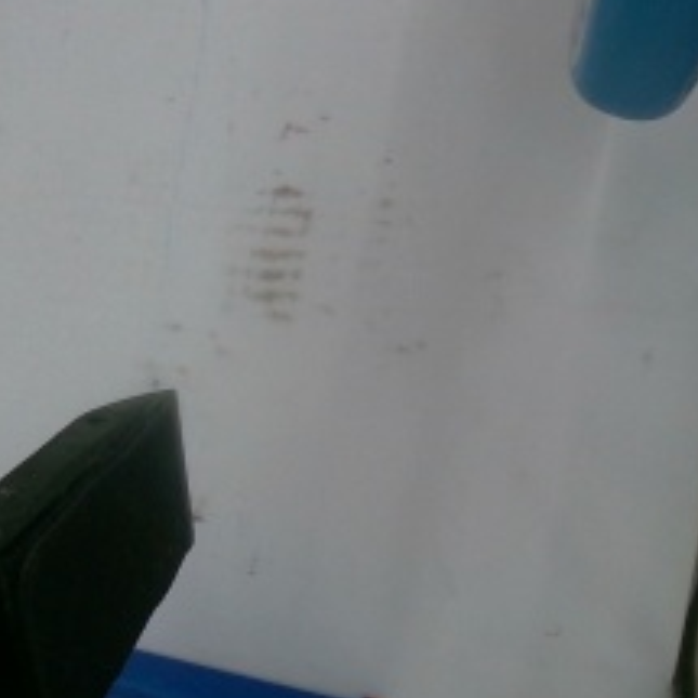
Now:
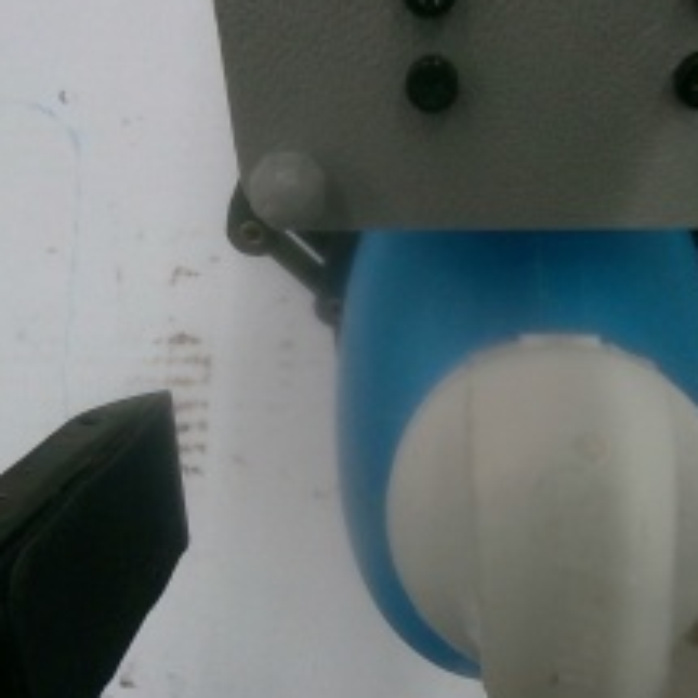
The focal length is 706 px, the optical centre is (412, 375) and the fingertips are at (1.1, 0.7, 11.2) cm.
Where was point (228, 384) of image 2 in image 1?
[325, 238]
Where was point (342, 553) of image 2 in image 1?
[418, 408]
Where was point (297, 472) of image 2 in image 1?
[384, 327]
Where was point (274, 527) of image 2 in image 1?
[354, 378]
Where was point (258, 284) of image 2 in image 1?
[364, 144]
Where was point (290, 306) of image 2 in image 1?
[394, 168]
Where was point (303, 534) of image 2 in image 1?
[382, 386]
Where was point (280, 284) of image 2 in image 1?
[386, 146]
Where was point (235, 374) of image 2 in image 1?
[332, 229]
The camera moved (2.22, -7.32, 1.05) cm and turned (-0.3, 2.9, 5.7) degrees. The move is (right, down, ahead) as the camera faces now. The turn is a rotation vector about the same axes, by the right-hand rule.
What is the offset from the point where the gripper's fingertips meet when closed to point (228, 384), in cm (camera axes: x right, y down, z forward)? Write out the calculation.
Match in image 1: (325, 238)
Lens distortion: small
With the camera's turn undone = (325, 238) rotated by (0.3, -2.9, -5.7) degrees = (275, 244)
Parallax in y = 244 − 384 = -140 px
Pixels from centre = 244 − 375 = -131 px
Depth = (focal length × move down − pixels from centre × move ahead) / parallax = (706 × (-7.32) − (-131) × 1.05) / (-140) = (-5167.92 − (-137.55)) / (-140) = -5030.37 / (-140) = 35.9 cm
Right of the camera = (x − centre x) × depth / focal length = (228 − 412) × 35.9 / 706 = -9.4 cm
Down from the camera = (y − centre y) × depth / focal length = (384 − 375) × 35.9 / 706 = 0.5 cm
From the fingertips = (right, down, depth) − fingertips = (-9.4, 0.5, 35.9) − (1.1, 0.7, 11.2) = (-10.5, -0.2, 24.7) cm
If I closed now, would that point be between the fingertips? no
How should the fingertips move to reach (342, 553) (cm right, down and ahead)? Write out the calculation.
Match in image 1: (418, 408)
Lens distortion: small
With the camera's turn undone = (418, 408) rotated by (0.3, -2.9, -5.7) degrees = (385, 405)
Parallax in y = 405 − 553 = -148 px
Pixels from centre = 405 − 375 = 30 px
Depth = (focal length × move down − pixels from centre × move ahead) / parallax = (706 × (-7.32) − 30 × 1.05) / (-148) = (-5167.92 − 31.5) / (-148) = -5199.42 / (-148) = 35.1 cm
Right of the camera = (x − centre x) × depth / focal length = (342 − 412) × 35.1 / 706 = -3.5 cm
Down from the camera = (y − centre y) × depth / focal length = (553 − 375) × 35.1 / 706 = 8.8 cm
From the fingertips = (right, down, depth) − fingertips = (-3.5, 8.8, 35.1) − (1.1, 0.7, 11.2) = (-4.6, 8.1, 23.9) cm
If I closed now, would that point be between the fingertips? no
